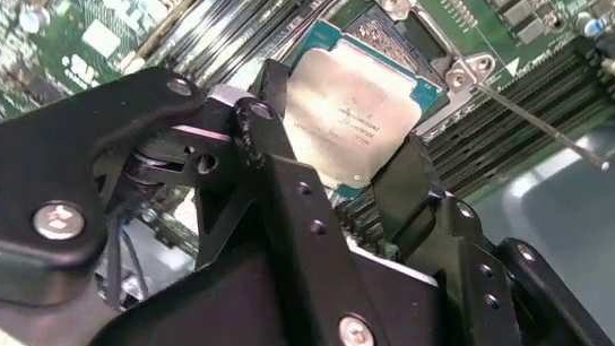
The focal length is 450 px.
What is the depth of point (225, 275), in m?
0.069
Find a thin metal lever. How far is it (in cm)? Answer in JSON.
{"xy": [534, 120], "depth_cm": 16.1}
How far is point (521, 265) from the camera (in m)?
0.106
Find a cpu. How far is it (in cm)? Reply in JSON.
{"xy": [347, 114], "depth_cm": 14.2}
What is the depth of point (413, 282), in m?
0.089
